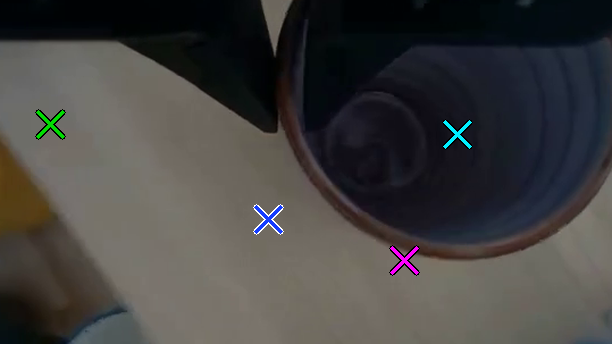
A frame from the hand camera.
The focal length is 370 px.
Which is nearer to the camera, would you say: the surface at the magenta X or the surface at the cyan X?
Should be the surface at the cyan X.

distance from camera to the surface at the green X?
Somewhere near 0.175 m.

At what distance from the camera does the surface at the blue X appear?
Maybe 0.182 m.

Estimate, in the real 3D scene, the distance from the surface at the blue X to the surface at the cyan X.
It's about 0.095 m.

